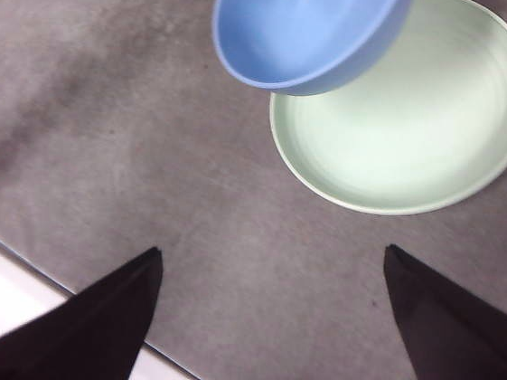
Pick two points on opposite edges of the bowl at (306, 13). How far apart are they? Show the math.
Actual size: about 13.2 cm
Opposite edges: (212, 20), (404, 20)
Apparent size = 404 - 212 = 192 px
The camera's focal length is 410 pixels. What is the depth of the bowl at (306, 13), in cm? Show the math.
Depth = focal length * actual size / apparent size = 410 * 13.2 / 192 = 28.2 cm
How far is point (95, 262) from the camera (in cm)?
38.3
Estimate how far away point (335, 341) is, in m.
0.30
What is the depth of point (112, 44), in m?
0.48
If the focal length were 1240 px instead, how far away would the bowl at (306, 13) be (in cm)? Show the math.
Depth = focal length * actual size / apparent size = 1240 * 13.2 / 192 = 85.2 cm
